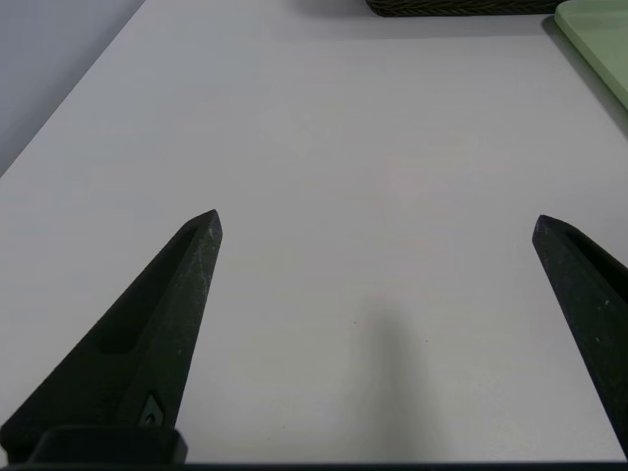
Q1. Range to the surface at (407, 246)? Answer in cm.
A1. Roughly 22.0 cm from the viewpoint.

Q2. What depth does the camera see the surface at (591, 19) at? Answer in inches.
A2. The camera is 15.2 in from the surface at (591, 19).

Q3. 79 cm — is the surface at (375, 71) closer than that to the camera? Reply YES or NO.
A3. YES

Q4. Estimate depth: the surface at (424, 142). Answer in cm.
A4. Roughly 28.0 cm.

